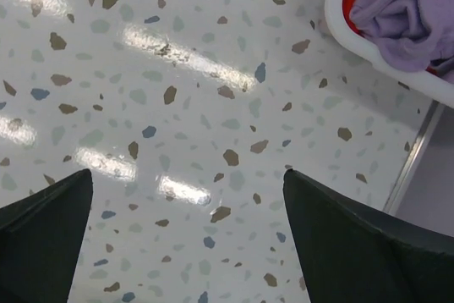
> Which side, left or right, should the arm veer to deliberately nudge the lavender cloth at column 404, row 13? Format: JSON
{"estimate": "right"}
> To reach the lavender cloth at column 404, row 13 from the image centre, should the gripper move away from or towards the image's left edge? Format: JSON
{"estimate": "away from"}
